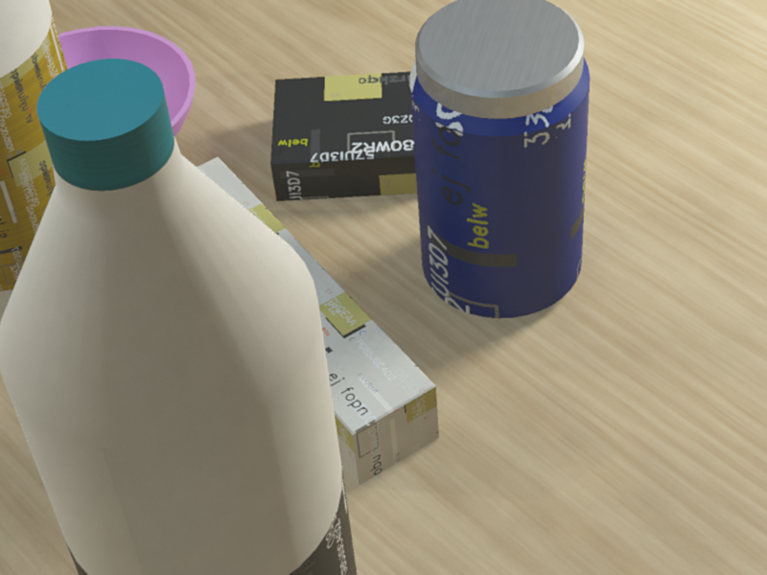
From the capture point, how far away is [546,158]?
0.642 metres

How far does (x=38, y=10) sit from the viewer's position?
62.5 centimetres

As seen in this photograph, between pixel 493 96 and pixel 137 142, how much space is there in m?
0.287

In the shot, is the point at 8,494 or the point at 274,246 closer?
the point at 274,246

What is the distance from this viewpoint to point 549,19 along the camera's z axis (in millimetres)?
646

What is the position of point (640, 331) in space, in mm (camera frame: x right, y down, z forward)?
(120, 20, 707)

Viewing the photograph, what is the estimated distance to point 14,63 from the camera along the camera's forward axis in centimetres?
61.9

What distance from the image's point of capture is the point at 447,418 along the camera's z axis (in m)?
0.679

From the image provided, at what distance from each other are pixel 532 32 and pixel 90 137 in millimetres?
329

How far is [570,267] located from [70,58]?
31.4 centimetres

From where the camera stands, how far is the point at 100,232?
366 millimetres

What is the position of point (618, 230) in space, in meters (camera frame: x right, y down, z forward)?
(0.117, -0.028, 0.752)

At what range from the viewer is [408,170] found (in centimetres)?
76.7

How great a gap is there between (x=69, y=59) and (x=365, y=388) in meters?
0.305

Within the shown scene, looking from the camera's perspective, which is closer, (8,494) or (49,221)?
(49,221)

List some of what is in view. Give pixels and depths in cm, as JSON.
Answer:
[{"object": "bottle", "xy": [168, 356], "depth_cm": 37.7}]

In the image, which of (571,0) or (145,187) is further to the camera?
(571,0)

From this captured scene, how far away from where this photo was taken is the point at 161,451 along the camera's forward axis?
15.18 inches
